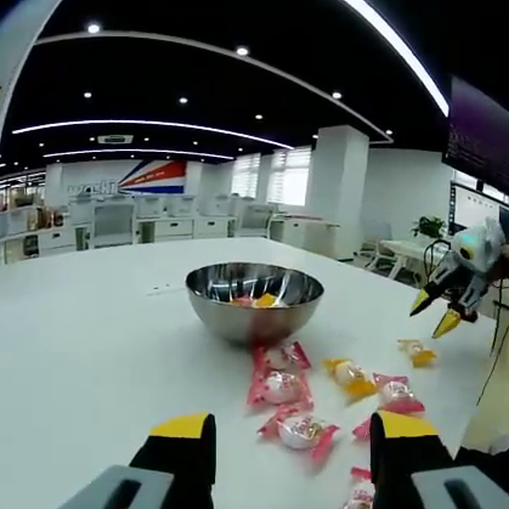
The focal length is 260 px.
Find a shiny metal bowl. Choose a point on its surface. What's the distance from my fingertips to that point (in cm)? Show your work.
Where the fingertips would meet: at (289, 392), depth: about 12.4 cm
Shiny metal bowl: at (214, 286), depth: about 40.5 cm
Ahead = object depth - fingertip depth = 40.5 - 12.4 = 28.1 cm
Right of the fingertips: about -12.7 cm
Down from the fingertips: about -6.3 cm
Straight-line distance = sqrt(ahead^2 + right^2 + down^2) = sqrt(28.1^2 + (-12.7)^2 + (-6.3)^2) = 31.5 cm
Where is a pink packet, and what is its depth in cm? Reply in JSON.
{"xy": [300, 431], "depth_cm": 20.3}
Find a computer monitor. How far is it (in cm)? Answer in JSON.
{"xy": [473, 207], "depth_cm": 78.6}
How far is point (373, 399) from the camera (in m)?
0.28
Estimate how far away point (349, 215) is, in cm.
433.2
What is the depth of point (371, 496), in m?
0.14
